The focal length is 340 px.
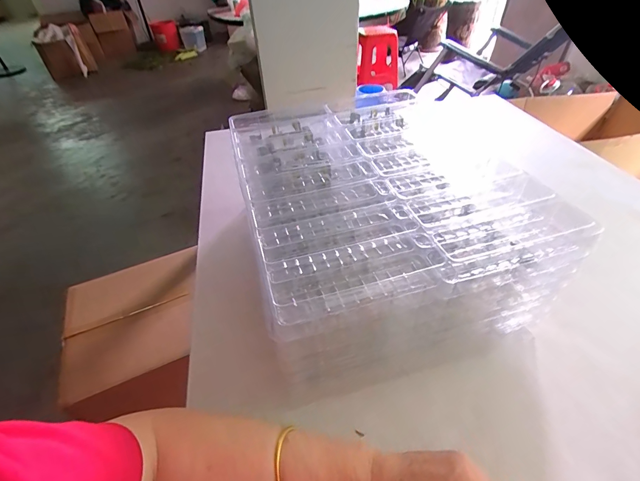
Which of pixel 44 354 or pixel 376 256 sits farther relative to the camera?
pixel 44 354

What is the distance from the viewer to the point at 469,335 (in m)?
0.436

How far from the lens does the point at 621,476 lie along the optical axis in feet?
1.114

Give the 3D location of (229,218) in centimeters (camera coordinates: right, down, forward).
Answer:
(-18.7, -4.6, 69.1)

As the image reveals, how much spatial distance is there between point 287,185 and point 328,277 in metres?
0.179

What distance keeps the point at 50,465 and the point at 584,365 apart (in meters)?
0.546

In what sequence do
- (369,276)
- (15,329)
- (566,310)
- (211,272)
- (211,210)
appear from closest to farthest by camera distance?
(369,276) → (566,310) → (211,272) → (211,210) → (15,329)

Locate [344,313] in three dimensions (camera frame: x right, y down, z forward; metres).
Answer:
(0.023, 0.068, 0.315)

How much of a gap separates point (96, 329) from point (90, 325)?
18 mm

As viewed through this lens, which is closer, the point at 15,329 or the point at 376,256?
the point at 376,256

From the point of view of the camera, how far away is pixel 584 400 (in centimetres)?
39.3

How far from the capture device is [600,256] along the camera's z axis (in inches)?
20.23

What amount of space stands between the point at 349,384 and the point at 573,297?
33.0 centimetres

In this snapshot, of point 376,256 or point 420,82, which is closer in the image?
point 376,256

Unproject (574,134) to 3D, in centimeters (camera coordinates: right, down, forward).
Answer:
(163.4, -67.8, 215.6)

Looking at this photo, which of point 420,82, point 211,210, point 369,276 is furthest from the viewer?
point 420,82

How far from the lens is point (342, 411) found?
394mm

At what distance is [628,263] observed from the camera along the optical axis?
0.513 m

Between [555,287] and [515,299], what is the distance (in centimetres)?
4.5

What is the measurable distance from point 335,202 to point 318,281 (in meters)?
0.141

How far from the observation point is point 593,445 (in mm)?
362

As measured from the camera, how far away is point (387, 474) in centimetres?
28.5

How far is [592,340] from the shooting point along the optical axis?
42.9cm
